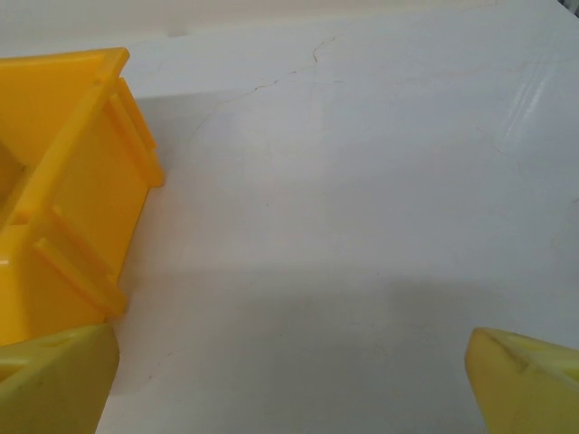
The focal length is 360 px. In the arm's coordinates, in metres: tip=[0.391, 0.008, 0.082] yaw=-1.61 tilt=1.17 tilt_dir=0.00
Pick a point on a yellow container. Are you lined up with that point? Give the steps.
Yellow container: at (79, 166)
Going straight down, the gripper lands at: (306, 403)
Error right in the image ≈ -0.095 m
Error up in the image ≈ 0.082 m
Image right, in the arm's axes = (cos(yaw), sin(yaw)) = (cos(-1.61), sin(-1.61)) = (-0.039, -0.999)
Image up, in the arm's axes = (-sin(yaw), cos(yaw)) = (0.999, -0.039)
Move = error right × image right + error up × image up = -0.095 × (-0.039, -0.999) + 0.082 × (0.999, -0.039) = (0.086, 0.092) m
Goal = tip + move = (0.391, 0.008) + (0.086, 0.092) = (0.477, 0.100) m
Distance to move = √(0.086² + 0.092²) = 0.126 m
Lined up (within 0.02 m)? 0.126 ≥ 0.02, so no
